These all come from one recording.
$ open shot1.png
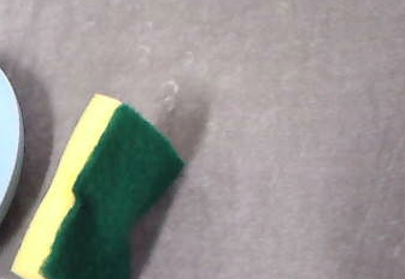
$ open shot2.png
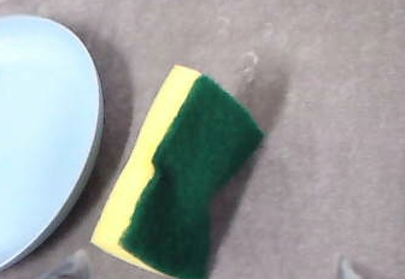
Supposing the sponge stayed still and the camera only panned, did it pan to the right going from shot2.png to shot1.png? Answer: yes
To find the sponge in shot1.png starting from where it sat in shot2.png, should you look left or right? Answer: left
